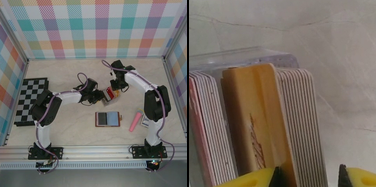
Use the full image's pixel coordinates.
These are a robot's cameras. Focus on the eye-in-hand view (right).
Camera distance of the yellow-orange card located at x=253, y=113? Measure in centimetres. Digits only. 10.2
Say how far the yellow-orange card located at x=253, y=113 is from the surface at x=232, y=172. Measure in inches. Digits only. 1.1
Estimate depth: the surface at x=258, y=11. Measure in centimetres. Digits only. 15.9
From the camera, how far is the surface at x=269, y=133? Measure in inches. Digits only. 3.8
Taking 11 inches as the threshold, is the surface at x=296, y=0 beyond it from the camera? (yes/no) no
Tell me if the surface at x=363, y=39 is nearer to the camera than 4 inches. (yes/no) no
